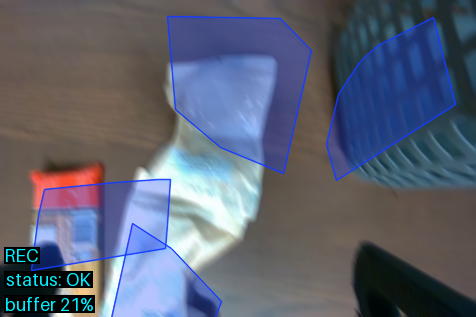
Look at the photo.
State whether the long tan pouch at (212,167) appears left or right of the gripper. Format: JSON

{"result": "right"}

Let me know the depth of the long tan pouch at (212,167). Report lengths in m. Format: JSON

{"result_m": 0.333}

